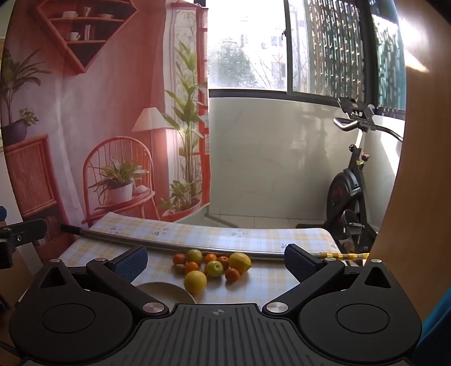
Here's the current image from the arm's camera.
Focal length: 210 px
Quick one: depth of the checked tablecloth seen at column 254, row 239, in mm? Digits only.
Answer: 708
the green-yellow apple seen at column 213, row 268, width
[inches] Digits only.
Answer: 2.0
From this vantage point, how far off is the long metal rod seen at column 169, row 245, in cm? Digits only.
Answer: 63.6
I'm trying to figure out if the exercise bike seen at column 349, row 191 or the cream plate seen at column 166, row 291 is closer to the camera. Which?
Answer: cream plate
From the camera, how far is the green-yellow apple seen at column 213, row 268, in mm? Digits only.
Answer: 527
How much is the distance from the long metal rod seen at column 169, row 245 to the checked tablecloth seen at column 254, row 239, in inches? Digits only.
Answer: 11.2
